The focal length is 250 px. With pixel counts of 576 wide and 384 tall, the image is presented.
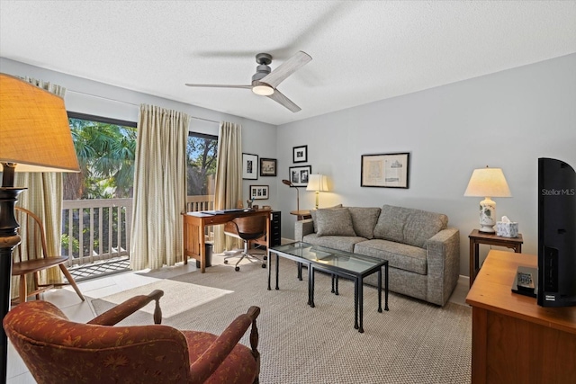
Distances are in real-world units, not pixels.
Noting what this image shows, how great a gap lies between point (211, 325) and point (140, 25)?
100 inches

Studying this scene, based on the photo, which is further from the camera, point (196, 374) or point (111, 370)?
point (196, 374)

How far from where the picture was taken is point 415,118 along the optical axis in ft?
11.5

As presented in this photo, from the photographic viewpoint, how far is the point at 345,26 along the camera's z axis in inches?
81.0

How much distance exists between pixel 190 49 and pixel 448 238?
3.16 meters

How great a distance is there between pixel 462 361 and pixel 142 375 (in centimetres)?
201

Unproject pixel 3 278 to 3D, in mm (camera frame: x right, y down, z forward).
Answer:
(-942, 286, 841)

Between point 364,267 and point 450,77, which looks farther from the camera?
point 450,77

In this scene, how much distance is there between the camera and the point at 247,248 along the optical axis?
13.0 feet

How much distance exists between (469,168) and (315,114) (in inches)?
101

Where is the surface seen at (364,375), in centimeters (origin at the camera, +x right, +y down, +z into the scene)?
(49, 116, 161)

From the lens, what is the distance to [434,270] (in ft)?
8.13

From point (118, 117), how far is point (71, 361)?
11.6 feet

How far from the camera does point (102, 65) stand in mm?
2709

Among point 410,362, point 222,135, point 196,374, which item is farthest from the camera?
point 222,135

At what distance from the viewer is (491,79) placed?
114 inches

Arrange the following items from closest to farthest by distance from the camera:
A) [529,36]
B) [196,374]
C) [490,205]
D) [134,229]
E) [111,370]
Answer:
[111,370], [196,374], [529,36], [490,205], [134,229]

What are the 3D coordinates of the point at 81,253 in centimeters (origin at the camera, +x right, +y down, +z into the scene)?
(-299, 89, 368)

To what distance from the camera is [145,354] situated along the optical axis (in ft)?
2.20

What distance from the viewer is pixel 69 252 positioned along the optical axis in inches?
137

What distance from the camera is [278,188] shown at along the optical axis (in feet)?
17.7

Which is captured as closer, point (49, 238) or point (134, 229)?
point (49, 238)

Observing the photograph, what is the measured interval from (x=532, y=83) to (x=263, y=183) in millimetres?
4092
